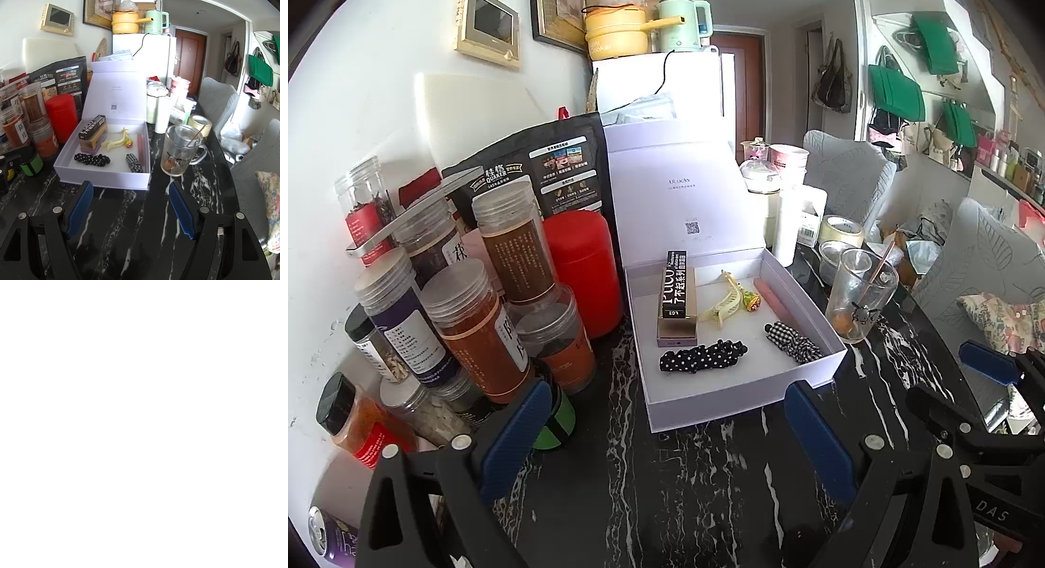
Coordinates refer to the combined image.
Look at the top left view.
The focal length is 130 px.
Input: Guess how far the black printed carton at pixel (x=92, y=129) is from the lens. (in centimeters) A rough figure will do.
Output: About 35 cm.
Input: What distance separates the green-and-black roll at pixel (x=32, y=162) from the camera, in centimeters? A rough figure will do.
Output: About 26 cm.
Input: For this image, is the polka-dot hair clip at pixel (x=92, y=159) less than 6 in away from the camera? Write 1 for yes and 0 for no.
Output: 0
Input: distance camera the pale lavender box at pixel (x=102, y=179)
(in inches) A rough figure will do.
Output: About 11 in.
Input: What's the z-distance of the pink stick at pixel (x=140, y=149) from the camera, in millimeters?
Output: About 396 mm.
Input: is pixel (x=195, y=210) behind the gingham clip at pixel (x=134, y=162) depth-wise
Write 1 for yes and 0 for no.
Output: 0
